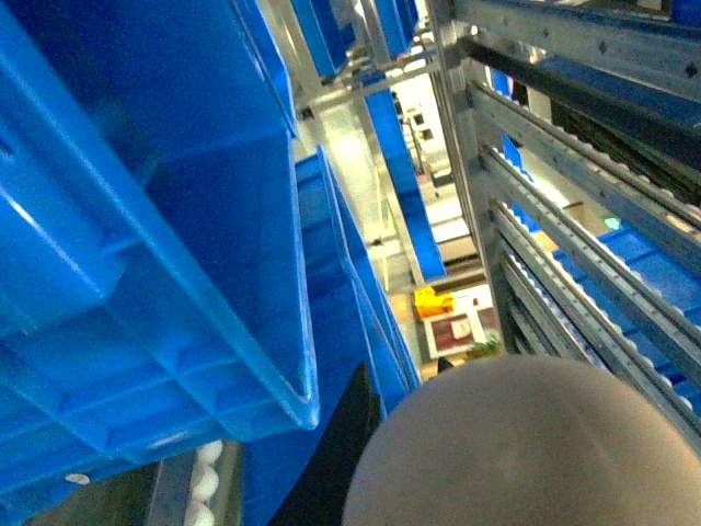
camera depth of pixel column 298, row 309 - 25 cm
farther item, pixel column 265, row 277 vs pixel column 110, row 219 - pixel column 265, row 277
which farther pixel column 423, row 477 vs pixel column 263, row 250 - pixel column 263, row 250
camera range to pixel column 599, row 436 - 7 cm
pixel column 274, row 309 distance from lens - 26 cm
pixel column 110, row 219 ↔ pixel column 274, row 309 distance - 15 cm
